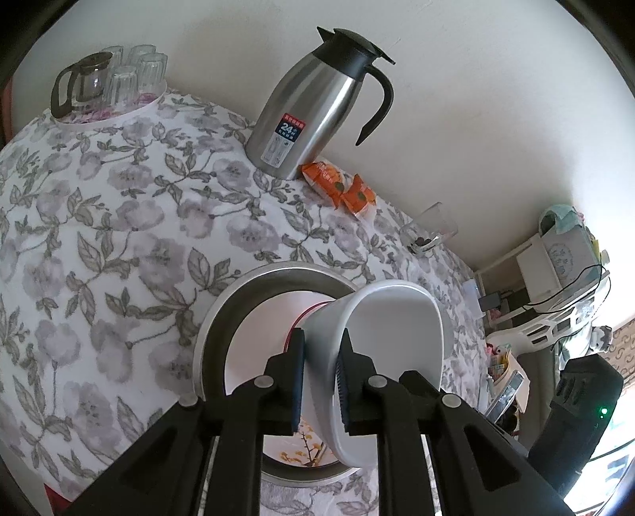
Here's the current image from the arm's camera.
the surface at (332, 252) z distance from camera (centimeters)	38.4
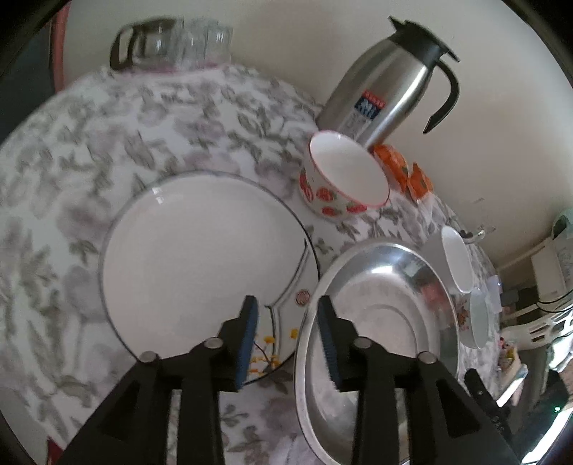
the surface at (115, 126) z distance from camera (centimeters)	19.3
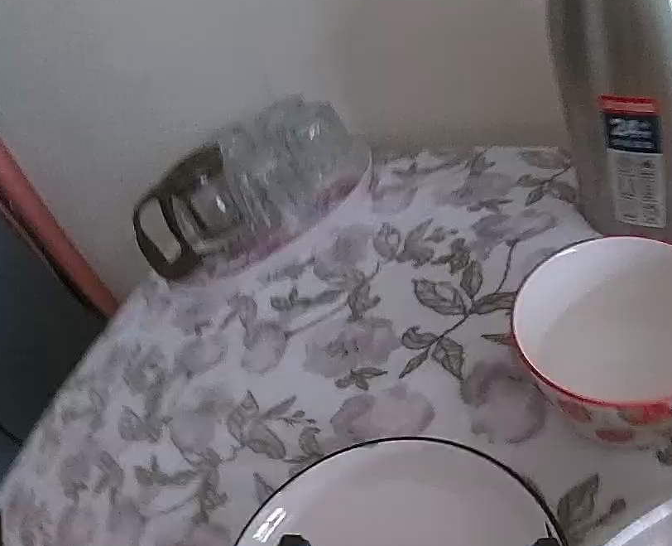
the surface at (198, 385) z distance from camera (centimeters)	41.4
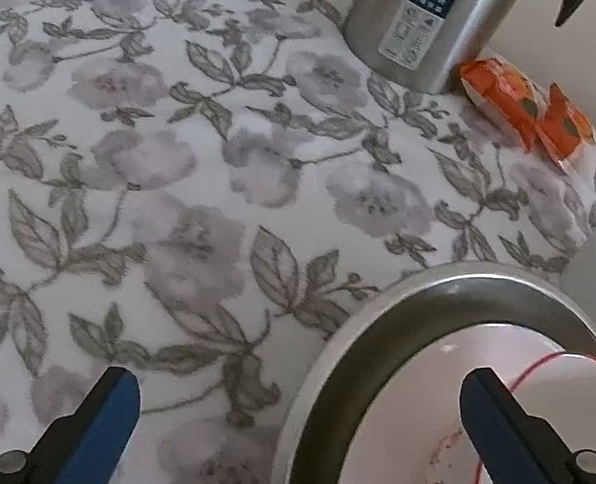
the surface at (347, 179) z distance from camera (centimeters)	29.0
